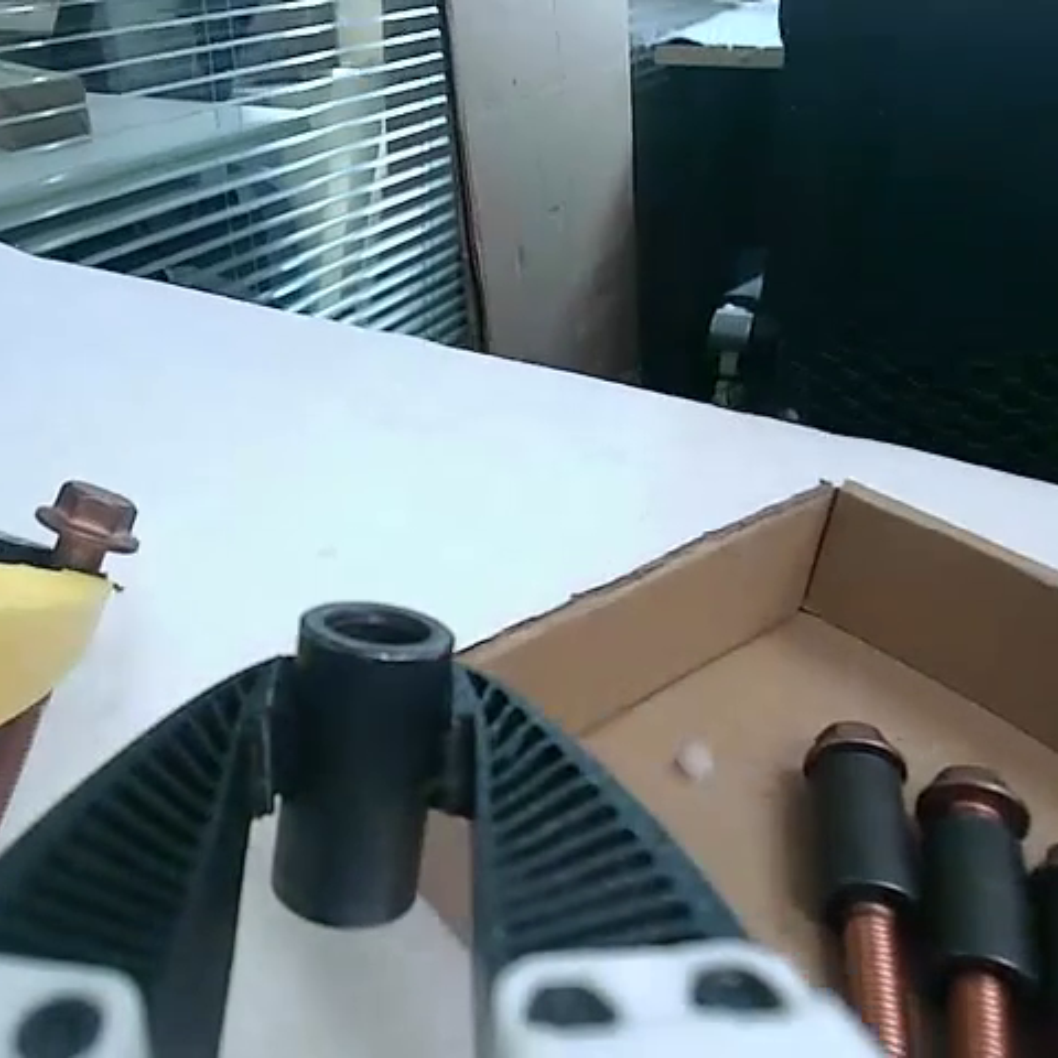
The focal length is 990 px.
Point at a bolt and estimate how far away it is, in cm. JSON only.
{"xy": [973, 816], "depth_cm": 19.9}
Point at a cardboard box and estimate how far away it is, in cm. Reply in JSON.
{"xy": [840, 605], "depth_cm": 25.9}
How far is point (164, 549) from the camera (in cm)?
34.4
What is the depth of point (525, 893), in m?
0.089
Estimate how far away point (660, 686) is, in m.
0.254
